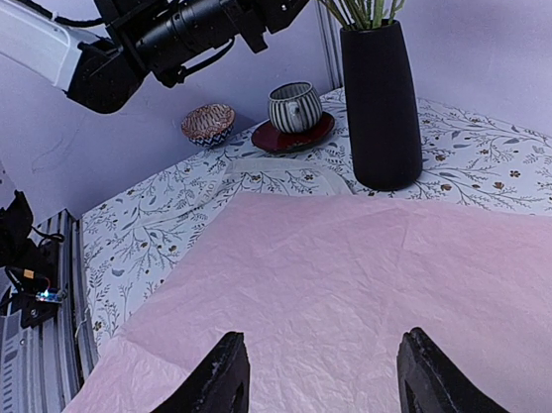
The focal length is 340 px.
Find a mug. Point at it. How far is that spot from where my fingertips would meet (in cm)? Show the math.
Where the fingertips would meet: at (323, 346), depth ~ 9.3 cm
Mug: at (293, 103), depth ~ 56.8 cm
Forward = object depth - fingertip depth = 56.8 - 9.3 = 47.5 cm
Right of the fingertips ~ -4.4 cm
Down from the fingertips ~ -17.2 cm
Total distance = sqrt(forward**2 + right**2 + down**2) = sqrt(47.5**2 + (-4.4)**2 + (-17.2)**2) = 50.7 cm
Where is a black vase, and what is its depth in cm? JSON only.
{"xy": [378, 73], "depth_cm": 36.3}
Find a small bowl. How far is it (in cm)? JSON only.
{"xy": [208, 125], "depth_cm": 71.4}
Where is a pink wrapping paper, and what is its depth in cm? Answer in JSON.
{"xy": [322, 279], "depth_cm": 34.0}
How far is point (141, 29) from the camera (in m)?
0.27
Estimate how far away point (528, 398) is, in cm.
18.7
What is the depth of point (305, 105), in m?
0.58
